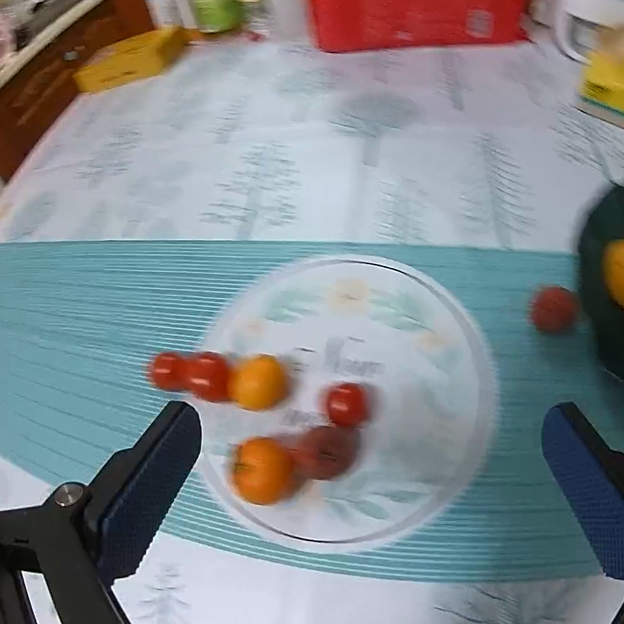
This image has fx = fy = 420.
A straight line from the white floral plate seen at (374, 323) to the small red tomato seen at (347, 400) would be 6 centimetres long.
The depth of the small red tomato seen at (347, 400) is 23 centimetres.
